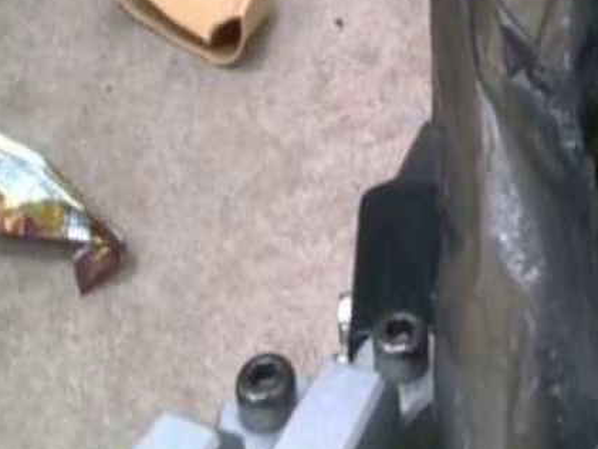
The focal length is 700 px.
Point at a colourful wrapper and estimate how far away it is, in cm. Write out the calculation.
Location: (0, 185)
Edges: (5, 235), (47, 164)
Size in the image = sqrt((47 - 5)**2 + (235 - 164)**2) = 82 px
True size ~ 6.2 cm
Distance from the camera = focal length * true size / size in the image = 700 * 6.2 / 82 = 52.9 cm
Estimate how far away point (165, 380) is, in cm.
47.2
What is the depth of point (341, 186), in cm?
57.7
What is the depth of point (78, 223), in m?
0.523
